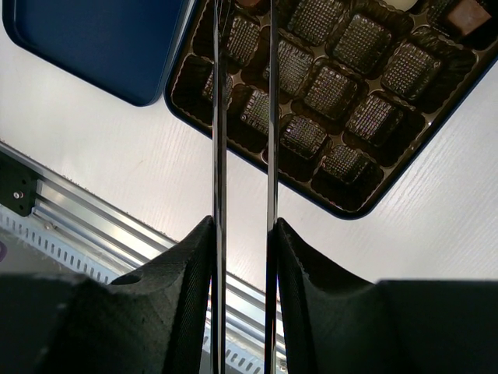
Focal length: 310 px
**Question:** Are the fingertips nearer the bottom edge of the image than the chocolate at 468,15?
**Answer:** Yes.

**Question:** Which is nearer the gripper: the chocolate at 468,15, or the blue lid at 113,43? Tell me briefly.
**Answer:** The chocolate.

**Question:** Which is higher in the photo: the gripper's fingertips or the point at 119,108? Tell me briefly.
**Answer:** The point at 119,108 is higher in the photo.

